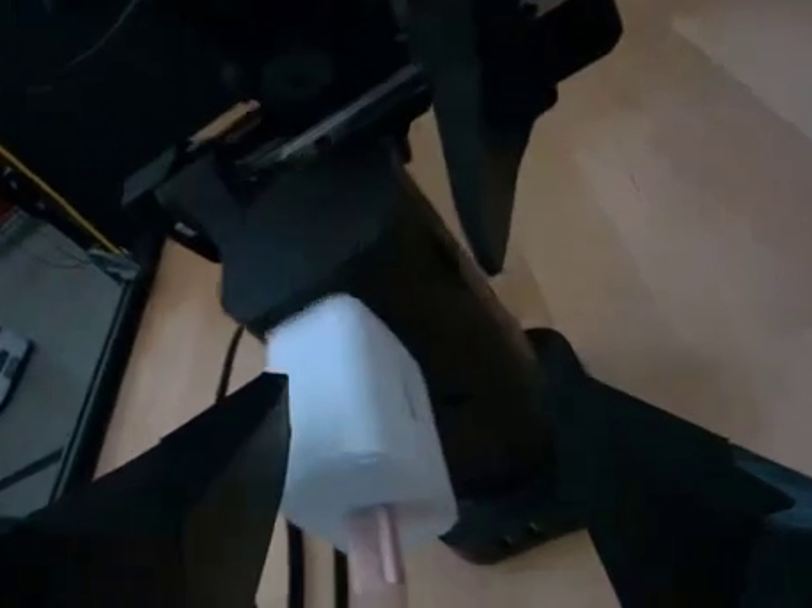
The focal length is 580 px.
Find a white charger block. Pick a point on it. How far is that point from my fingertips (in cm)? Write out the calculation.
Where the fingertips would meet: at (417, 395), depth ≈ 11.0 cm
White charger block: at (366, 449), depth ≈ 10.8 cm
Ahead = object depth - fingertip depth = 10.8 - 11.0 = -0.2 cm
Right of the fingertips ≈ -1.0 cm
Down from the fingertips ≈ 1.0 cm
Straight-line distance = √(ahead² + right² + down²) = √((-0.2)² + (-1.0)² + 1.0²) = 1.4 cm
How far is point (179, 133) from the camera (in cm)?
122.1
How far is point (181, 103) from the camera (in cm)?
116.8
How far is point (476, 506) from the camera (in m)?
0.201
